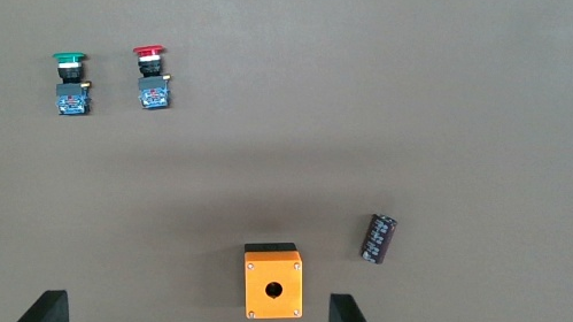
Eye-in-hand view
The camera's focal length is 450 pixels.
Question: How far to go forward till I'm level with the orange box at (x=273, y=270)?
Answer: 0.383 meters

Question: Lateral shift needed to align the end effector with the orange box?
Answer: Right by 0.067 meters

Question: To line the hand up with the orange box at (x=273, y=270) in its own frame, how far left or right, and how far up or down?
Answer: Right by 0.067 meters and down by 0.147 meters

